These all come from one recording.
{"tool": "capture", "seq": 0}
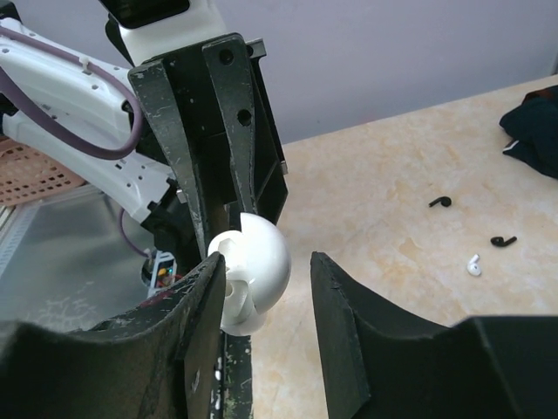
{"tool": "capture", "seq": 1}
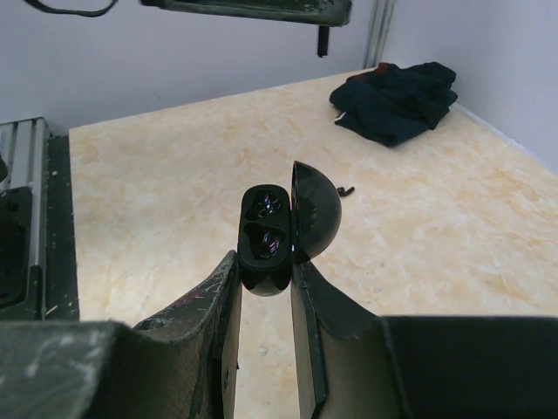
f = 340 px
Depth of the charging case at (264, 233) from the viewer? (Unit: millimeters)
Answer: 132 millimetres
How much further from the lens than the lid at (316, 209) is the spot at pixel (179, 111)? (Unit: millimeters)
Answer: 535 millimetres
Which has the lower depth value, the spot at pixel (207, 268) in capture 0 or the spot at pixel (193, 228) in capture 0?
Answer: the spot at pixel (207, 268) in capture 0
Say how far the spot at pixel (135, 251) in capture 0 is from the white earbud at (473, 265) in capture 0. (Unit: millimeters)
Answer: 548 millimetres
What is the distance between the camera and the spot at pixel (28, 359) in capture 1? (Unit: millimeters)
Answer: 31 millimetres
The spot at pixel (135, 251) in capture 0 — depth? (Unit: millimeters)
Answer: 624 millimetres
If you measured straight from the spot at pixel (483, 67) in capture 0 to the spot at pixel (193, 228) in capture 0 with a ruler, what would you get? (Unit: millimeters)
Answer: 675 millimetres
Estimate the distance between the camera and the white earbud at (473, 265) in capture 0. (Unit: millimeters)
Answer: 442 millimetres
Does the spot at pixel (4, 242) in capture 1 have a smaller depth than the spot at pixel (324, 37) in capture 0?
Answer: yes
